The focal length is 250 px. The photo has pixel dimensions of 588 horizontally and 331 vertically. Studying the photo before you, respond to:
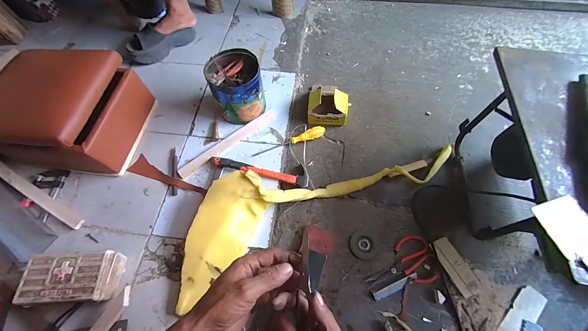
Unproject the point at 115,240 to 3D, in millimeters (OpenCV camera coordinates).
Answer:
(-438, 183, 608)

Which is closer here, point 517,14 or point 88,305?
point 88,305

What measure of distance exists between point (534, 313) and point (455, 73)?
705 millimetres

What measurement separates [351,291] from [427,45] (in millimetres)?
879

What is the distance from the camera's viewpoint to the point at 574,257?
0.347 metres

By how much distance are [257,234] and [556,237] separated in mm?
534

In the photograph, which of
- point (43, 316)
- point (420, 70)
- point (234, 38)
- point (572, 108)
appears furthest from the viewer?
point (234, 38)

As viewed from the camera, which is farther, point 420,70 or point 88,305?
point 420,70

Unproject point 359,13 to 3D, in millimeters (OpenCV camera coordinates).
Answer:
(269, -624, 1018)

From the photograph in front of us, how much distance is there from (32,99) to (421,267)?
1.050 meters

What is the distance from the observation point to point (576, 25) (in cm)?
92.1

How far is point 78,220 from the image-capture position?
61.5cm

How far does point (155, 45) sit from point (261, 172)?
606 millimetres

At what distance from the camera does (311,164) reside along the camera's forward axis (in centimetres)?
70.4

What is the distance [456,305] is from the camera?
1.734 ft

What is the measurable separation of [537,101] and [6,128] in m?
1.196

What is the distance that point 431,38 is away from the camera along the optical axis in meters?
0.928

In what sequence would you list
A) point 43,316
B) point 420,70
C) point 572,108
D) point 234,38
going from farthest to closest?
point 234,38, point 420,70, point 43,316, point 572,108

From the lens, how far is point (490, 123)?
718 millimetres

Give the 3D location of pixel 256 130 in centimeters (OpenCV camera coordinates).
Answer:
(-11.2, -10.7, 74.7)

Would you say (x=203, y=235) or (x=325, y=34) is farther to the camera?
(x=325, y=34)

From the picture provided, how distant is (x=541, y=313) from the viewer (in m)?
0.519

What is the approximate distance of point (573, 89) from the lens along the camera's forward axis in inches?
19.16
